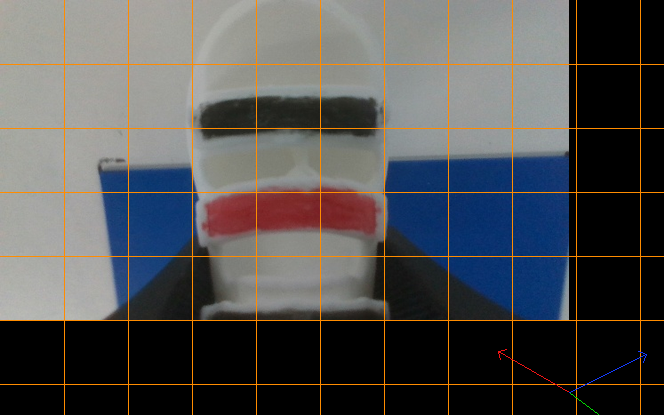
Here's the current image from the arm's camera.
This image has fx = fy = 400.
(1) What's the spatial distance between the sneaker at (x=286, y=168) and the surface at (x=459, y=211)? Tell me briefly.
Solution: ~10.4 centimetres
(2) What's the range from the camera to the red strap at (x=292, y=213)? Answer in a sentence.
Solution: It's about 8.1 centimetres away.
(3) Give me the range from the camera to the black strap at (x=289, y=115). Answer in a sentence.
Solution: Its depth is about 8.3 centimetres.
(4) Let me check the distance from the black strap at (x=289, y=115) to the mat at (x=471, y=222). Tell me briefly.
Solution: Around 11.3 centimetres, point to point.
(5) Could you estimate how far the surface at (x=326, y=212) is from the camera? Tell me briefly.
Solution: Looks like 8.2 centimetres.
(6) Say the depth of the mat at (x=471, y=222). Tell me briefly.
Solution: 16.2 centimetres, roughly.
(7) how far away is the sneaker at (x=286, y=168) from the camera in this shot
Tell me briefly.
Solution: Estimated at 8.5 centimetres.
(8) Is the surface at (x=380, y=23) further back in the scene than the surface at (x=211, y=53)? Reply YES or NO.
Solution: YES
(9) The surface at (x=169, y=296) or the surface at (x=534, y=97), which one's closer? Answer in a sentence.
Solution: The surface at (x=169, y=296) is closest.
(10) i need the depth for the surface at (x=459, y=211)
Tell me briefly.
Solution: 16.1 centimetres or so.
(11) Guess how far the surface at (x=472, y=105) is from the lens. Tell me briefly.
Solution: 15.4 centimetres or so.
